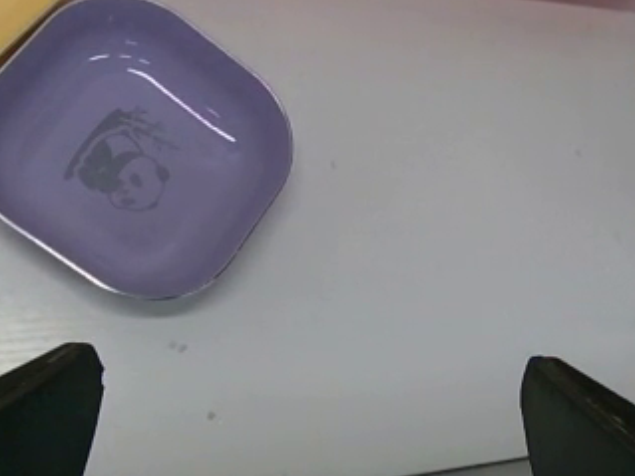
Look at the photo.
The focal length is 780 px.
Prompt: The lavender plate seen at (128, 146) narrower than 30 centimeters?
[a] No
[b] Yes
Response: b

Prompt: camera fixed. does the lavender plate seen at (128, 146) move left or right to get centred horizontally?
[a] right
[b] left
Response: a

